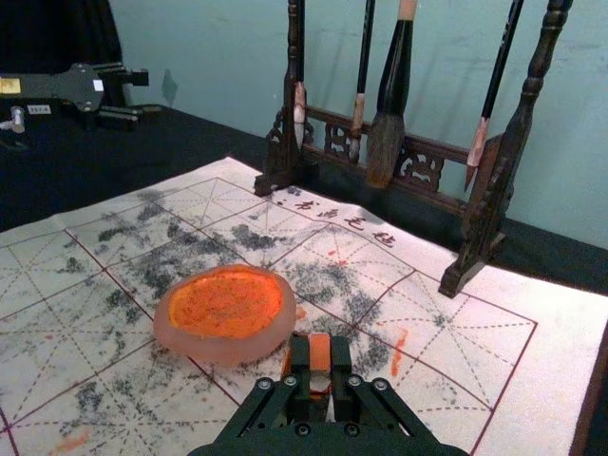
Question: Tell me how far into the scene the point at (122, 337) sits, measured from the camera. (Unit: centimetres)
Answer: 26.7

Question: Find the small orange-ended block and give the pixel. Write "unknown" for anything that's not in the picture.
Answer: (320, 352)

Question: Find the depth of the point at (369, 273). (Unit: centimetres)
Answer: 32.2

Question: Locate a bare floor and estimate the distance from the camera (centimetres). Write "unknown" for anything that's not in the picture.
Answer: unknown

